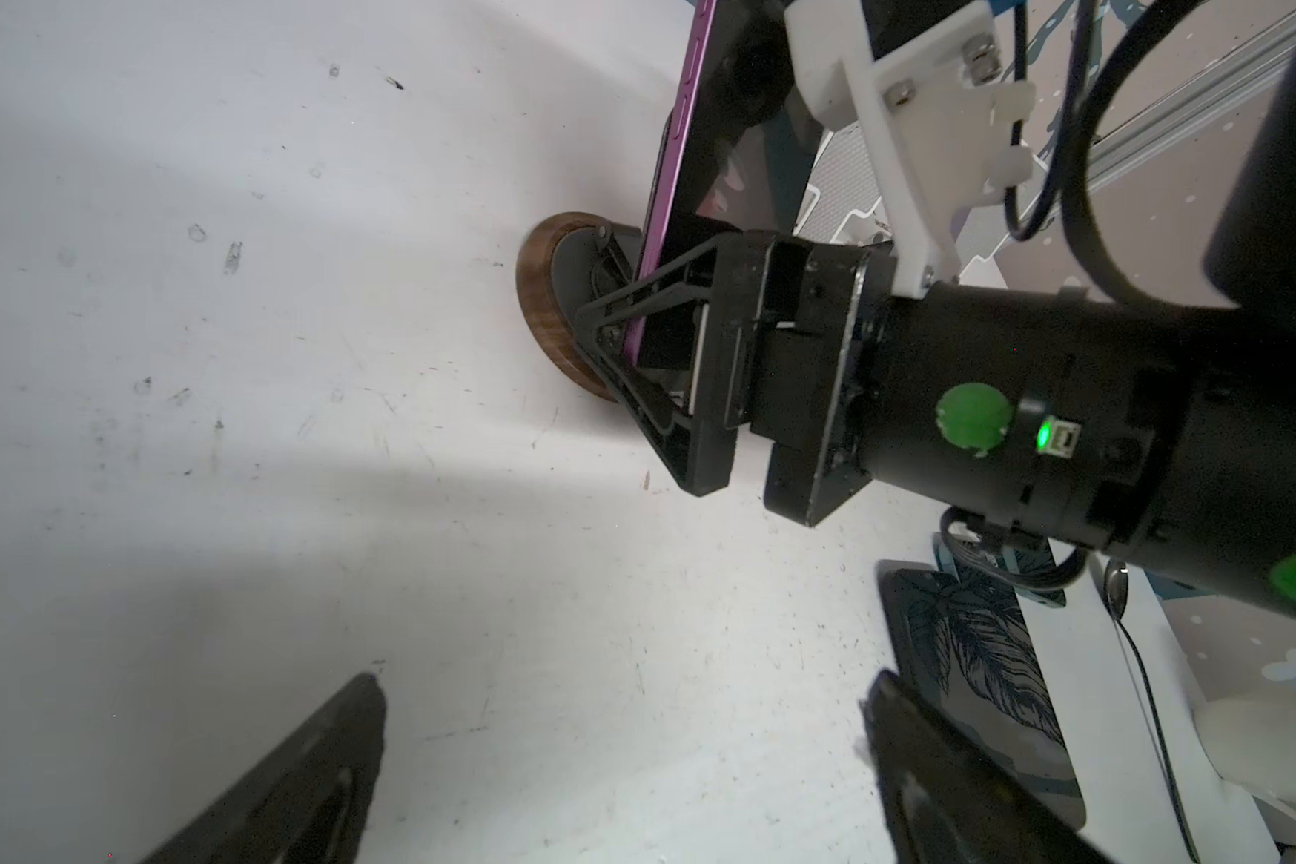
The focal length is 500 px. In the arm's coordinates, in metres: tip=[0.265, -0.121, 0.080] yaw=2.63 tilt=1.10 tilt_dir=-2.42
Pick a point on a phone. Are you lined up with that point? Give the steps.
Phone: pixel (741, 139)
Spot straight below the gripper: (488, 702)
Gap right in the image ≈ 0.029 m
Gap up in the image ≈ 0.153 m
Image right, in the arm's axes = (cos(yaw), sin(yaw)) = (cos(2.63), sin(2.63)) = (-0.872, 0.490)
Image up, in the arm's axes = (-sin(yaw), cos(yaw)) = (-0.490, -0.872)
Move = gap right × image right + gap up × image up = 0.029 × (-0.872, 0.490) + 0.153 × (-0.490, -0.872) = (-0.100, -0.119) m
Target = tip + move = (0.265, -0.121) + (-0.100, -0.119) = (0.165, -0.240) m
Distance to move = √((-0.100)² + (-0.119)²) = 0.155 m
Lined up (within 0.02 m)? 0.155 ≥ 0.02, so no
